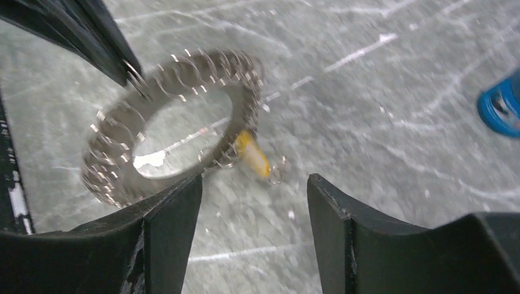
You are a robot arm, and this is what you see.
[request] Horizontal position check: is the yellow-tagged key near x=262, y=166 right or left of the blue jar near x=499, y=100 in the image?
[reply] left
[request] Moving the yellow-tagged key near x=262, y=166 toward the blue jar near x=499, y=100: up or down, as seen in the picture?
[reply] up
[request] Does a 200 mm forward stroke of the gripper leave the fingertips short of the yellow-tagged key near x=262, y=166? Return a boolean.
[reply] false
